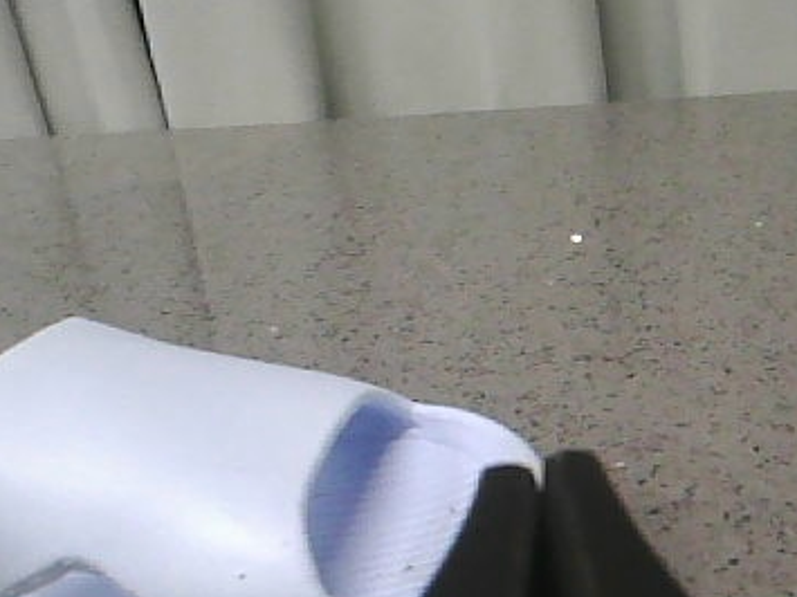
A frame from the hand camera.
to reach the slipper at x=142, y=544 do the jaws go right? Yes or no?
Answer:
no
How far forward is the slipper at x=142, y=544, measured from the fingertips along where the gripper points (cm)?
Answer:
7.8 centimeters
